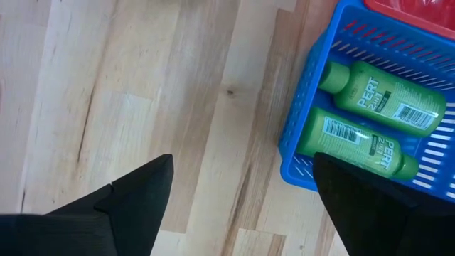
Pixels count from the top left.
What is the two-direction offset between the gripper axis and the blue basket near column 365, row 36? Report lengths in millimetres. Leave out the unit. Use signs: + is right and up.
[+83, +58]
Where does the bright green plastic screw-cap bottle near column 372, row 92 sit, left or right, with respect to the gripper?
right
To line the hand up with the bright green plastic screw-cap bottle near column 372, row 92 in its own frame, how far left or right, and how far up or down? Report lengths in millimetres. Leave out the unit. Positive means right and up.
[+95, +20]
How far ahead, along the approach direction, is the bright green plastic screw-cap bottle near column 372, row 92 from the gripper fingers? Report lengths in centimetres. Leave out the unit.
6.9
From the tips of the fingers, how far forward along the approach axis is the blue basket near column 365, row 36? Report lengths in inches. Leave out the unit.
2.7
